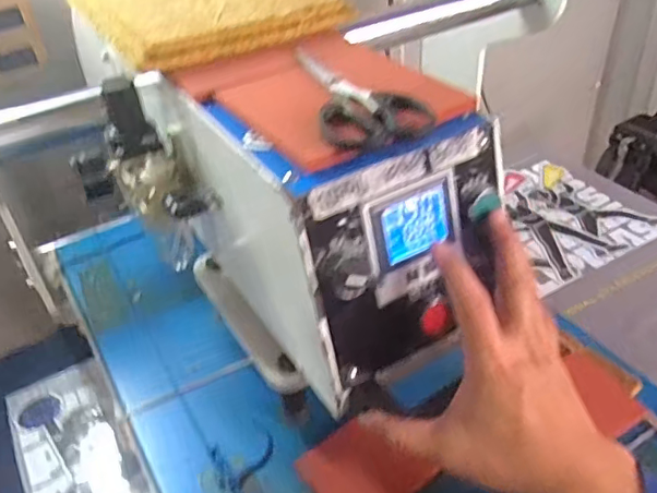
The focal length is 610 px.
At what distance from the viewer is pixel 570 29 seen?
5.549ft

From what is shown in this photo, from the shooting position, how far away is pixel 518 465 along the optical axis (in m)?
0.345

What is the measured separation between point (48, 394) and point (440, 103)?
1.920 ft

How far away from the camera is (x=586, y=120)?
1824mm

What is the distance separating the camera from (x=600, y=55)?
5.623ft

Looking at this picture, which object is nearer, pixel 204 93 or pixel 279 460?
pixel 204 93

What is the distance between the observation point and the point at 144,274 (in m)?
0.690

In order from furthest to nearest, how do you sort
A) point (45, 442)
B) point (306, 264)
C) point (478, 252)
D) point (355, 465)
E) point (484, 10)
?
point (484, 10) → point (45, 442) → point (355, 465) → point (478, 252) → point (306, 264)

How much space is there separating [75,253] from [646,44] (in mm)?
1597

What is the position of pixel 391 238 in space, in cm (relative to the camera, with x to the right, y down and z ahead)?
(3.9, -0.5, 37.9)

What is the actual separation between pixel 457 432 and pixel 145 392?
0.321m

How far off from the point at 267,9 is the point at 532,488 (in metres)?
0.407

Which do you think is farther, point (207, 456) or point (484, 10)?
point (484, 10)

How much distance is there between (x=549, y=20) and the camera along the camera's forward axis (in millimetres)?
876

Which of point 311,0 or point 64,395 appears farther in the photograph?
point 64,395

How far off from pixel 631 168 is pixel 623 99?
1.664ft

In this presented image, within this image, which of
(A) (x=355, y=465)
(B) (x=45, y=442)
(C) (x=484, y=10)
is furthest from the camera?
(C) (x=484, y=10)

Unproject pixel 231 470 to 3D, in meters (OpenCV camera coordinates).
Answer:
(-0.077, 0.180, 0.487)

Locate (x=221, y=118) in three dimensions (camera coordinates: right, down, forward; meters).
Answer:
(-0.074, -0.089, 0.421)

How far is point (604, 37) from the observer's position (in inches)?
66.26

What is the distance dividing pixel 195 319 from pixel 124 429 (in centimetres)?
12.9

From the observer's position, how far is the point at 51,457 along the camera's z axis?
2.146ft

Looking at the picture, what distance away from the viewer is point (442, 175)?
386 mm
